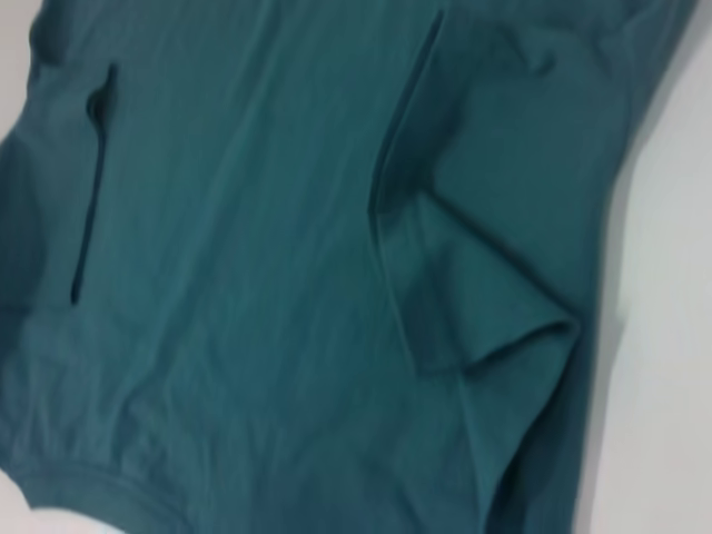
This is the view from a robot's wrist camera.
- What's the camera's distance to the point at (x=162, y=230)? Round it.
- approx. 42 centimetres
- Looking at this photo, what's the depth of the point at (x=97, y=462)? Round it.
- approx. 39 centimetres
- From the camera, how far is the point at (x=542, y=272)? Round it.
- approx. 28 centimetres
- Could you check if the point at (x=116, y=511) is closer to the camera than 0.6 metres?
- yes
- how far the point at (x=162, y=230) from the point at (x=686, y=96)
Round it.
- approx. 30 centimetres
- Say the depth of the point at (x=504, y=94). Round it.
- approx. 31 centimetres
